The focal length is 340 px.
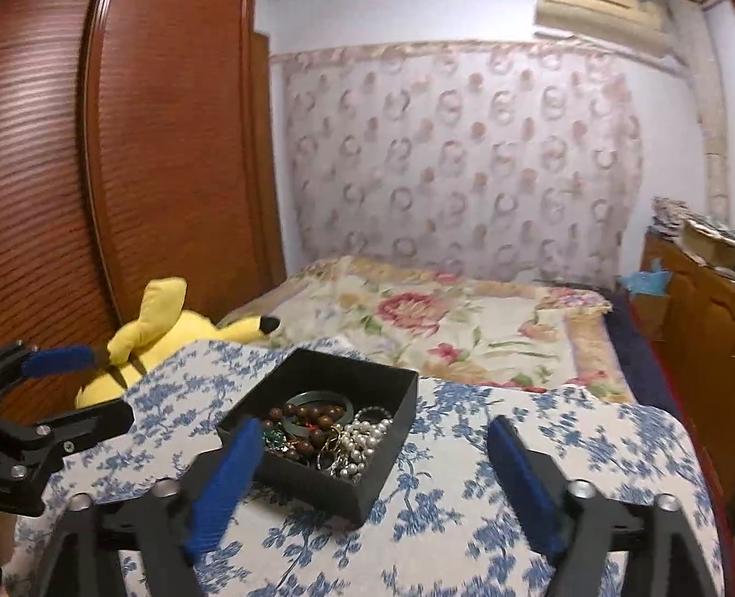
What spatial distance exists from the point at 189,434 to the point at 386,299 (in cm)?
101.9

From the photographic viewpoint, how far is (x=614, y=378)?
71.1cm

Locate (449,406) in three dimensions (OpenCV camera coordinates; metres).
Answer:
(0.083, 0.108, 0.318)

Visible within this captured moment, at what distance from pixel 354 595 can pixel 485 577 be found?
0.288ft

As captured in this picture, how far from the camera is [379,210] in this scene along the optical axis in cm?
213.7

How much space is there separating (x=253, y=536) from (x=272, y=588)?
0.156 feet

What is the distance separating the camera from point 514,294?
4.104 feet

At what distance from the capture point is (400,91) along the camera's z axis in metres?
1.793

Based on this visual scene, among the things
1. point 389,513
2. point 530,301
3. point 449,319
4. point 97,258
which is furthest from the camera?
point 530,301

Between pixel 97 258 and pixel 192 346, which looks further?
pixel 97 258

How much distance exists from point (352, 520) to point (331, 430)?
0.262 feet

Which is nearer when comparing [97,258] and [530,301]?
[97,258]

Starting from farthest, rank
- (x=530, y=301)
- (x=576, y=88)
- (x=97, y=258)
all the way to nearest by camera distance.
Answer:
(x=576, y=88)
(x=530, y=301)
(x=97, y=258)

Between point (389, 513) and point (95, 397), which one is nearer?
point (389, 513)

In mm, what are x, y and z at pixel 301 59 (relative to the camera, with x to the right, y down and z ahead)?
(-463, -1680, 1869)

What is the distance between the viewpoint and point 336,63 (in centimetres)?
182.0

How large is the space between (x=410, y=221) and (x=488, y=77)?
3.536 ft

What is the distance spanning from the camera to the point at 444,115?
1774 mm

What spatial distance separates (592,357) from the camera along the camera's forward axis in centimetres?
81.7

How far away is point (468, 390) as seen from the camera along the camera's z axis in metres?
0.334

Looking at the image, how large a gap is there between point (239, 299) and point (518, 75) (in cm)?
194.7

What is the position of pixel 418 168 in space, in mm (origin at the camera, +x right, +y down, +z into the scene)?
(311, -811, 1953)

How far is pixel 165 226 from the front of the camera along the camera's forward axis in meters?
0.893
